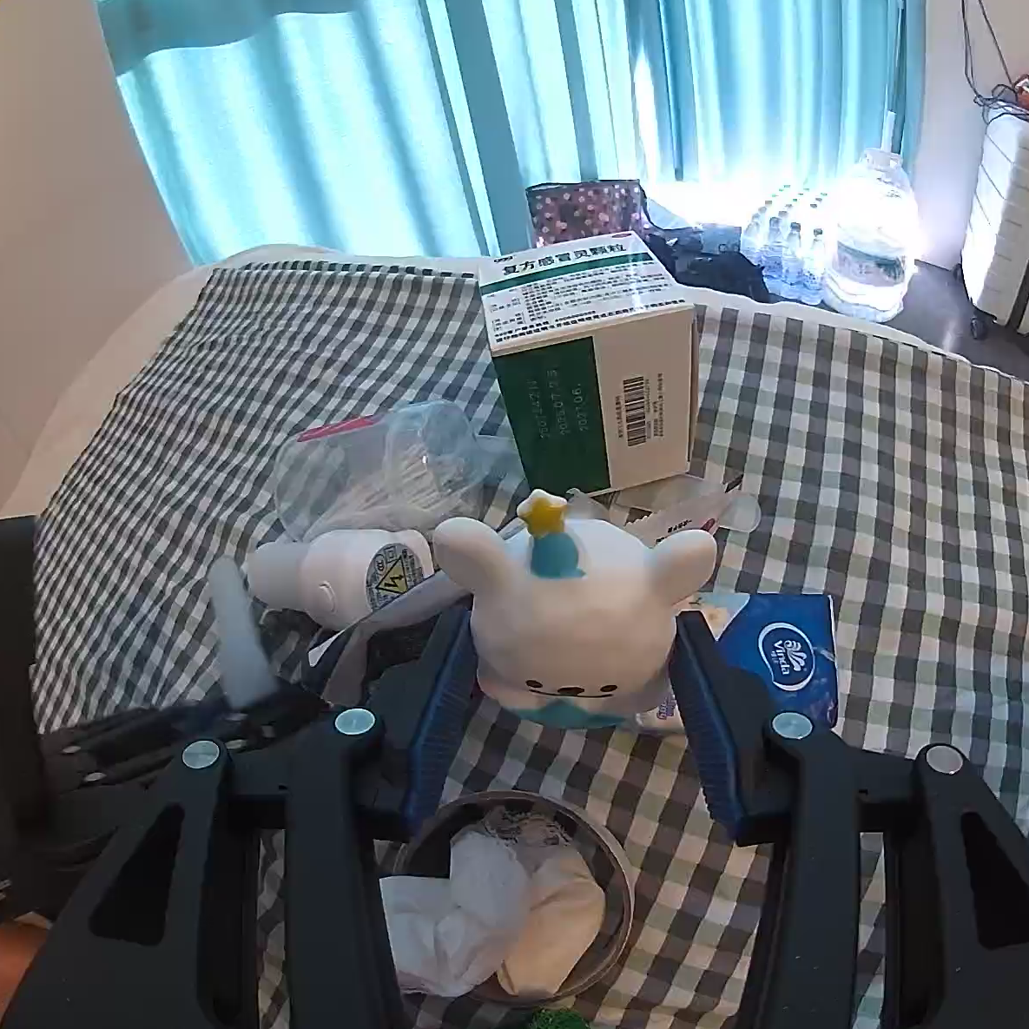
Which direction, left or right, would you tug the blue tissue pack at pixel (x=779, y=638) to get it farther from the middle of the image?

Right.

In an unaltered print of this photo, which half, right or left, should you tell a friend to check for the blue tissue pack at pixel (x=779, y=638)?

Right.

